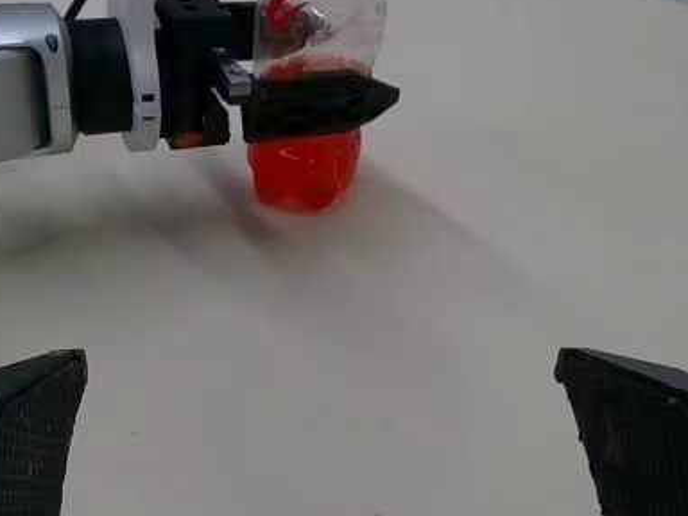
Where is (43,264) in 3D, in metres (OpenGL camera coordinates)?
(-0.138, -0.003, -0.310)

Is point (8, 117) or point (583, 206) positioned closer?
point (8, 117)

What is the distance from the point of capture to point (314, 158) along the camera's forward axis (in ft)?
1.149

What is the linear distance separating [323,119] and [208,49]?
0.059 metres

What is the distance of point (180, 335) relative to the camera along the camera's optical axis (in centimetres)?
28.6

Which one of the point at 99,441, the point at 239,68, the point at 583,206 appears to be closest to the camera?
the point at 99,441

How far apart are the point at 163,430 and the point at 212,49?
0.168 m

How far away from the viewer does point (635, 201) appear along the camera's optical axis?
41.5cm

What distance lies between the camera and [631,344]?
0.317 meters

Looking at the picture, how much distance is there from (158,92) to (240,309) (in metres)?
0.101

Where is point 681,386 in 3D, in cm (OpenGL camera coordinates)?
(3.8, -1.5, -8.3)

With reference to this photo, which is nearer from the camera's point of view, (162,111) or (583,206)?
(162,111)

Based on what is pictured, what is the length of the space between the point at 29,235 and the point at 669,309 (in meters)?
0.302

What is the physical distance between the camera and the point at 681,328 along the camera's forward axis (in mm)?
330

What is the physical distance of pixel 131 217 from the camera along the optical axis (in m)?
0.349

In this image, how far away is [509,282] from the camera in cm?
34.4

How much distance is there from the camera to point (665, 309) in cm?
34.0

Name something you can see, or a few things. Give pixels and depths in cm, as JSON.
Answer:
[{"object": "bottle", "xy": [314, 52], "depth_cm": 31.2}]
